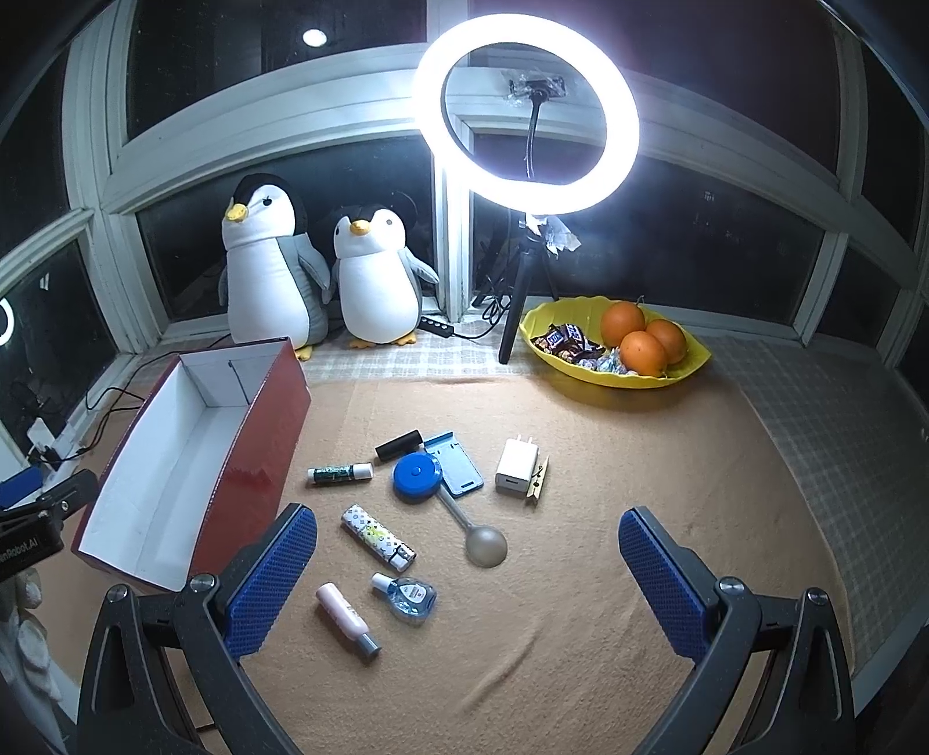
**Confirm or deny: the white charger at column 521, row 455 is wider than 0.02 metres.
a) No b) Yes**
b

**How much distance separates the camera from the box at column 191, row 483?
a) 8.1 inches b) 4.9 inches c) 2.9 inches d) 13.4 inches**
d

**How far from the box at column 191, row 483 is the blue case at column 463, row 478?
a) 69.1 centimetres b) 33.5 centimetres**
b

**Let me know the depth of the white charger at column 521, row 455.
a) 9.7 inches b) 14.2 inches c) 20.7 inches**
b

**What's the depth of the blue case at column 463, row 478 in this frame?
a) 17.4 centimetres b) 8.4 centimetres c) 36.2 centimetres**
c

